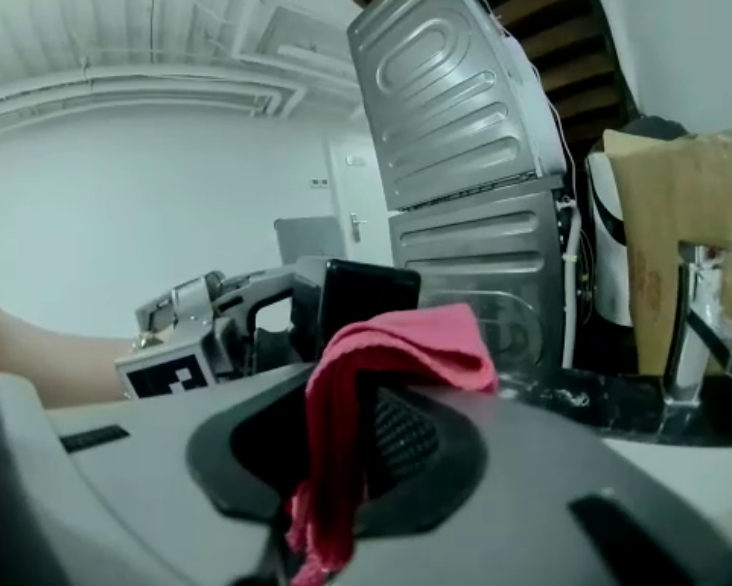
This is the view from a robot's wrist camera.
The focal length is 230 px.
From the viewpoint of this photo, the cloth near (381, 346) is 10.2 cm away.
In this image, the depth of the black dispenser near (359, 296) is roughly 13.5 cm.
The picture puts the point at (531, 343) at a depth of 52.6 cm.
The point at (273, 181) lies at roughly 184.9 cm from the camera.
